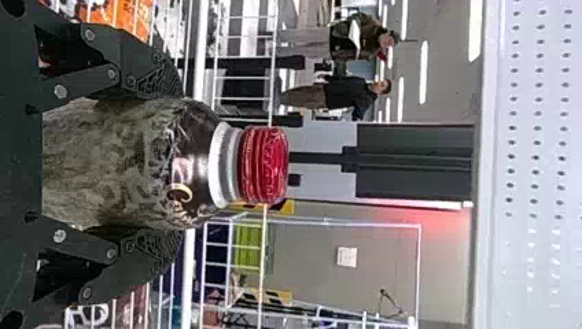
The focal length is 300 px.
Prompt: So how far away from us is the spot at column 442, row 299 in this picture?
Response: 1.86 m.

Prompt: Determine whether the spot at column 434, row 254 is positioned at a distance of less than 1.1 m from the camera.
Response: No.

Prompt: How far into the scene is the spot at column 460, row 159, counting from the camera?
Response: 1.18 m.

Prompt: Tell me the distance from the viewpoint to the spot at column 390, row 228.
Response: 1.86 m.

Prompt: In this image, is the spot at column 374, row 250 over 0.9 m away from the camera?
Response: Yes.

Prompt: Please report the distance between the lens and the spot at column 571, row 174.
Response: 0.31 m.

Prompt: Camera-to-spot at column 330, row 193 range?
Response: 1.87 m.

